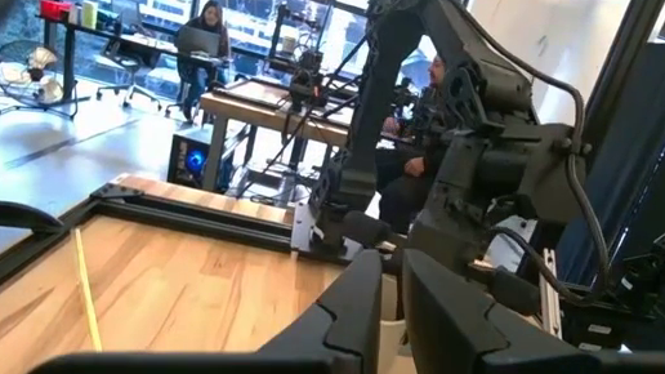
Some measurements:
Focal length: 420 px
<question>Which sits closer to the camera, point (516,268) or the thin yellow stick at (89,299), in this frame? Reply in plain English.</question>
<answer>The thin yellow stick at (89,299).</answer>
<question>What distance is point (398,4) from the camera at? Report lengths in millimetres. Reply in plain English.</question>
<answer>That's 489 millimeters.</answer>
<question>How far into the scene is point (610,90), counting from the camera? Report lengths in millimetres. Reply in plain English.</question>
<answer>621 millimeters.</answer>
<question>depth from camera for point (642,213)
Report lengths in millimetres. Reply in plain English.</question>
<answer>Maybe 2281 millimeters.</answer>
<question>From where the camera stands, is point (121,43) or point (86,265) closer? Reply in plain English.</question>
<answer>Point (86,265) is closer.</answer>
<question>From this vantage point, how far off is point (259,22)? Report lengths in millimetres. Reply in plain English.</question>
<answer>Roughly 4010 millimeters from the viewpoint.</answer>
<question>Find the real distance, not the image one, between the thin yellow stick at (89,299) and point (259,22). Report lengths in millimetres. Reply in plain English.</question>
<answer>About 3930 millimeters.</answer>
